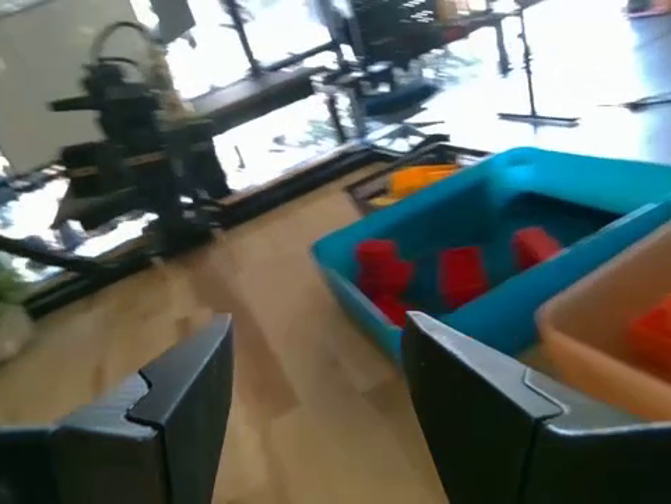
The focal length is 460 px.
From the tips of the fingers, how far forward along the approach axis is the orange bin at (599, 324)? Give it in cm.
15.0
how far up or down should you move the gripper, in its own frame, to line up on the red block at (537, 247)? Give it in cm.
down by 7.0
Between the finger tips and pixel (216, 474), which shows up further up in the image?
the finger tips
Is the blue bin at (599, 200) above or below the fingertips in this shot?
above
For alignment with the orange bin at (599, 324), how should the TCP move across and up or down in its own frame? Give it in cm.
right by 18.7; down by 8.2
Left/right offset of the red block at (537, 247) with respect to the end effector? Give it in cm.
right by 20.3
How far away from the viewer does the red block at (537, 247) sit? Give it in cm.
37.4
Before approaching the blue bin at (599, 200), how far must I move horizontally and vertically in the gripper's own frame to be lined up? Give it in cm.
right by 28.1; down by 4.3
